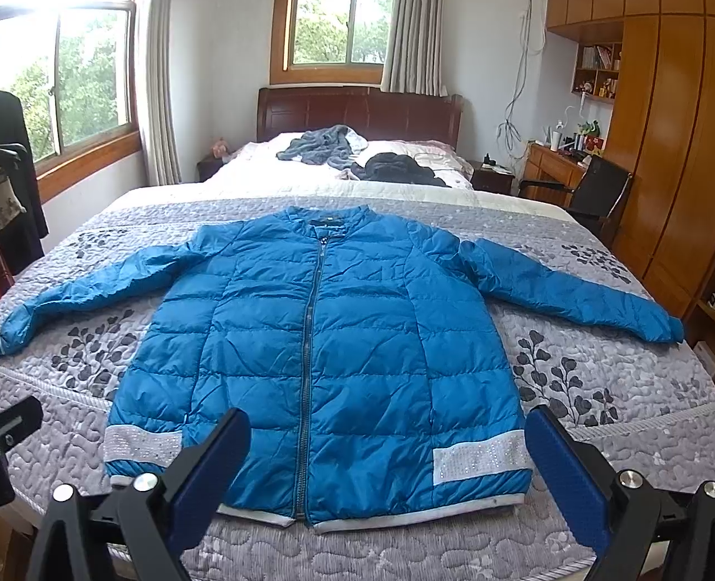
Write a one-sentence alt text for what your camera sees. A blue zip-up quilted jacket lies spread out on a bed in a bedroom with windows and wooden cabinets, with gripper jaws in the foreground.
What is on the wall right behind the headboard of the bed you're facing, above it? A wood-framed window with a curtain
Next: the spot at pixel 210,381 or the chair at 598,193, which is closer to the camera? The spot at pixel 210,381.
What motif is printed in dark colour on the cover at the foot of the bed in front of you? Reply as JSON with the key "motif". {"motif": "leafy sprigs"}
